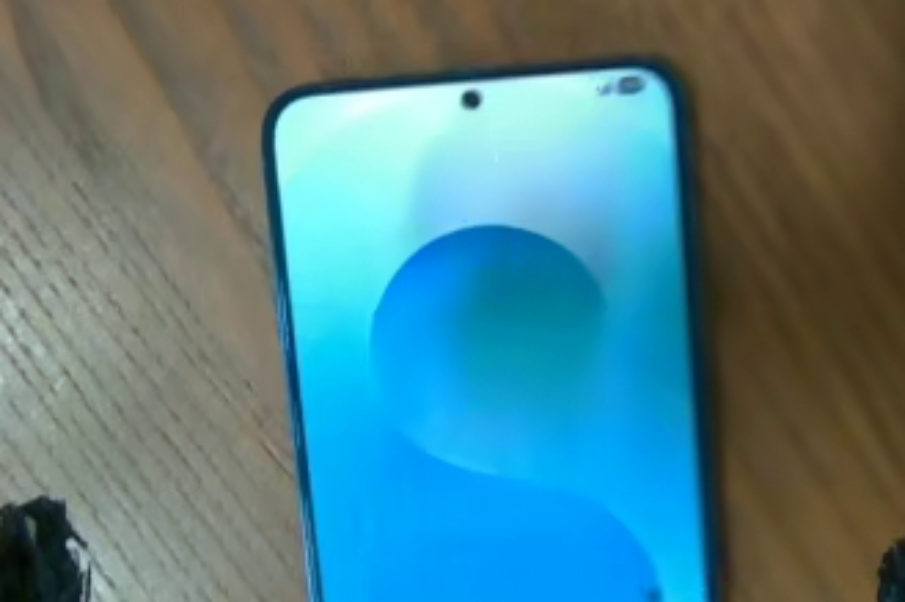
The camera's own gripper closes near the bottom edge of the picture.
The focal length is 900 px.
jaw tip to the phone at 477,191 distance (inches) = 3
